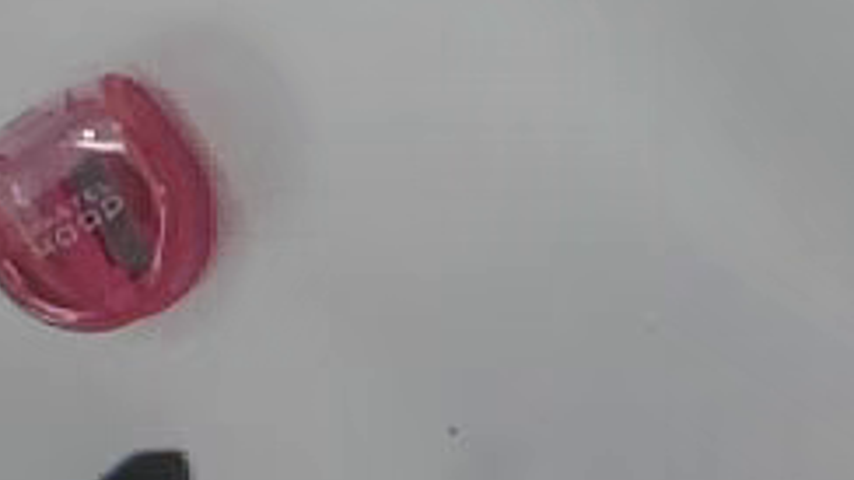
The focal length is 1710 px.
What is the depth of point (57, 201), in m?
0.29
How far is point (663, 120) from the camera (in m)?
0.30
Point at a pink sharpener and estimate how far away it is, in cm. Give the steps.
Location: (89, 204)
Edge pixels: (40, 105), (146, 318)
Apparent span = √((146 - 40)² + (318 - 105)²) = 238 px
Real span ≈ 4.1 cm
Depth = focal length × real span / apparent span = 1710 × 4.1 / 238 = 29.5 cm
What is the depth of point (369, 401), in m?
0.31
